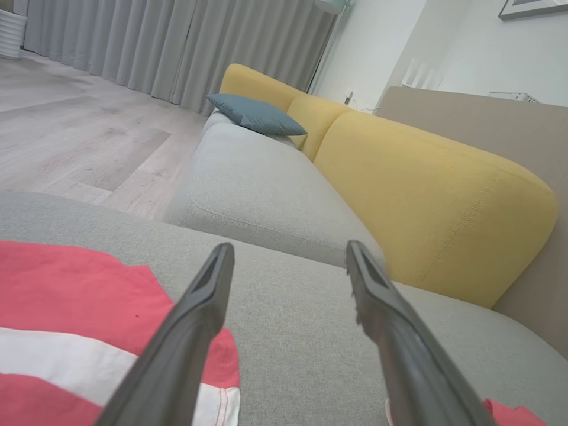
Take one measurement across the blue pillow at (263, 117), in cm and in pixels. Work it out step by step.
True span ≈ 65.6 cm
Endpoints: (206, 97), (306, 133)
Span in pixels = √((306 - 206)² + (133 - 97)²) = 106 px
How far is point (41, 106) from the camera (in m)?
1.654
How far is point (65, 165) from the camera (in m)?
1.177
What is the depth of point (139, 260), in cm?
33.0
